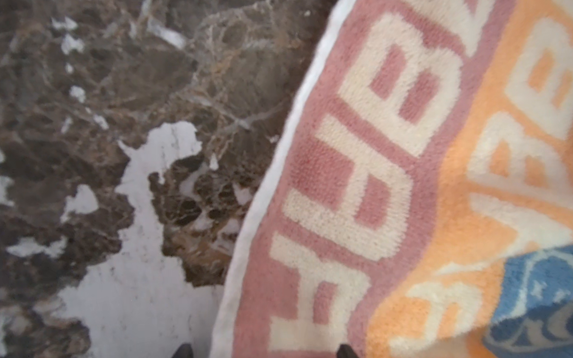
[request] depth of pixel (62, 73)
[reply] Looks like 0.076 meters.
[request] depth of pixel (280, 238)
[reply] Looks like 0.096 meters.
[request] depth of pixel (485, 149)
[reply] Looks like 0.116 meters.
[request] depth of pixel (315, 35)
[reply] Looks like 0.099 meters.
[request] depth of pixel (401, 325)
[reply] Looks like 0.113 meters.
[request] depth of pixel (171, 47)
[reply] Looks like 0.085 meters.
